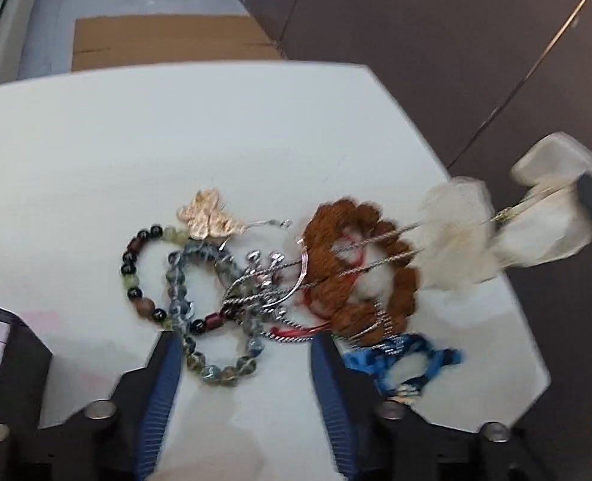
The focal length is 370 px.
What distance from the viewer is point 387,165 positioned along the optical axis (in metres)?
0.290

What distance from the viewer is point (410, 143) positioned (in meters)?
0.318

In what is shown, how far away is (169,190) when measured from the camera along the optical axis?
209 mm

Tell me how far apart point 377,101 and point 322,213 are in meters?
0.181

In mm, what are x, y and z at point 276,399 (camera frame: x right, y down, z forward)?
(-8, 79, 171)

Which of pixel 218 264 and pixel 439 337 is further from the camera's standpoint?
pixel 439 337

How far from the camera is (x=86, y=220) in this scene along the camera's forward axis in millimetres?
180

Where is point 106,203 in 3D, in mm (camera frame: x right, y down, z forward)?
(-107, -22, 189)

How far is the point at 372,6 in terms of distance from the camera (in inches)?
29.33

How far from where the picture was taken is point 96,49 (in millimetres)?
876

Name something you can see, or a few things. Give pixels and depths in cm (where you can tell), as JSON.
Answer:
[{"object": "pouch", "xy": [539, 212], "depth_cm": 14.0}, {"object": "bracelets", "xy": [205, 301]}]

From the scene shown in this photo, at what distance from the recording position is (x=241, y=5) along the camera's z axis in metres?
1.277

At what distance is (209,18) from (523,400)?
4.557ft

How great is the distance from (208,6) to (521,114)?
120.0 centimetres

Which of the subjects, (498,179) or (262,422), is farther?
(498,179)

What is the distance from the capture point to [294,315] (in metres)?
0.198

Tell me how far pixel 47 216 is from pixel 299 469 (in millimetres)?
190

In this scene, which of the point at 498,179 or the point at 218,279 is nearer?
the point at 218,279
